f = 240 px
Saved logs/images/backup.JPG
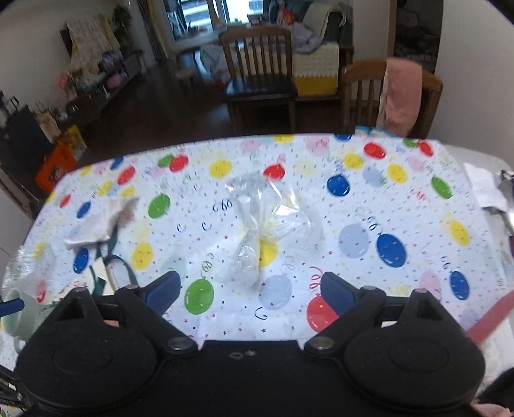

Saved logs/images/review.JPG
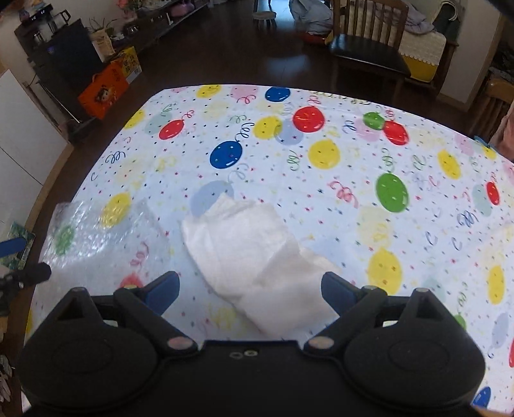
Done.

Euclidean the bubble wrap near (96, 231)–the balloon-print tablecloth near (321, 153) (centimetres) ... 29
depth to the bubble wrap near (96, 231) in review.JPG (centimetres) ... 26
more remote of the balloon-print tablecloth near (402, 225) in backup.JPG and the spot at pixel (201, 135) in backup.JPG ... spot at pixel (201, 135) in backup.JPG
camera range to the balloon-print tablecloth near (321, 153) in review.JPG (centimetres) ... 27
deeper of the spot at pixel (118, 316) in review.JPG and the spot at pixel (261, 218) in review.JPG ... spot at pixel (261, 218) in review.JPG
